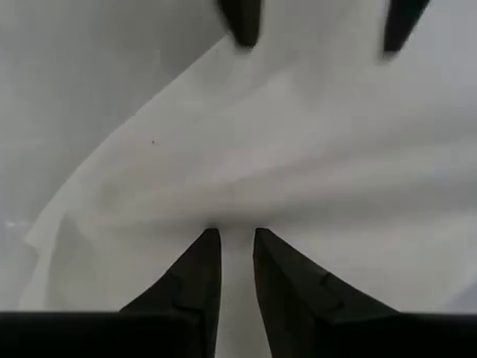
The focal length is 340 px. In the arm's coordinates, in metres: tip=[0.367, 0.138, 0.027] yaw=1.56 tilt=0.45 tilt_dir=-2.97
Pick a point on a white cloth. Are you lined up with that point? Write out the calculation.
White cloth: at (235, 215)
Spot straight below the gripper: (236, 240)
Gap right in the image ≈ 0.000 m
Gap up in the image ≈ 0.010 m
Image right, in the arm's axes = (cos(yaw), sin(yaw)) = (cos(1.56), sin(1.56)) = (0.011, 1.000)
Image up, in the arm's axes = (-sin(yaw), cos(yaw)) = (-1.000, 0.011)
Move = gap right * image right + gap up * image up = 0.000 * (0.011, 1.000) + 0.010 * (-1.000, 0.011) = (-0.010, 0.000) m
New position = tip + move = (0.367, 0.138) + (-0.010, 0.000) = (0.357, 0.138) m
Distance to move = sqrt((-0.010)^2 + 0.000^2) = 0.010 m
Lined up (within 0.02 m)? 0.010 < 0.02, so yes
